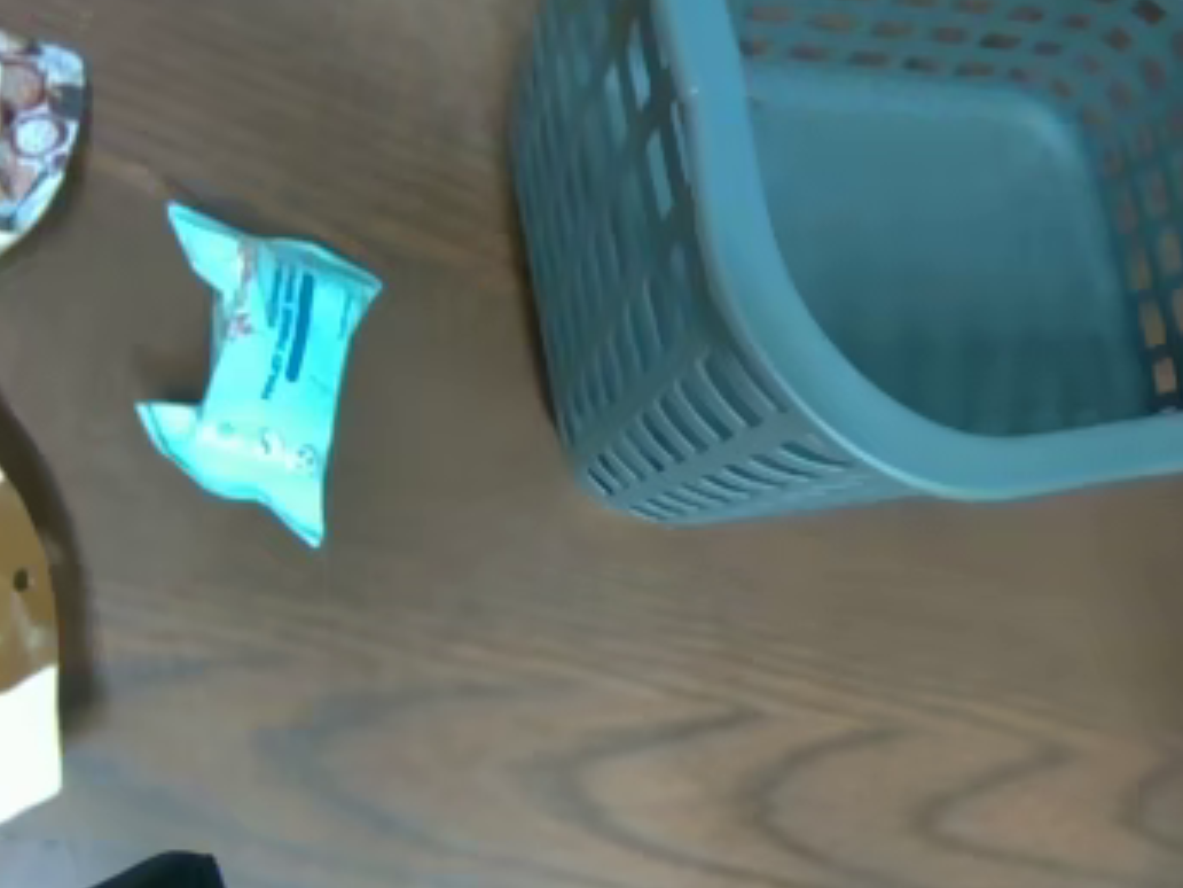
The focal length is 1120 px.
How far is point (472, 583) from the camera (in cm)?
48.8
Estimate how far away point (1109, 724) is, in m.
0.635
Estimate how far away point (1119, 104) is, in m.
0.638
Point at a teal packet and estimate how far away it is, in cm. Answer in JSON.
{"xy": [245, 442], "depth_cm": 41.5}
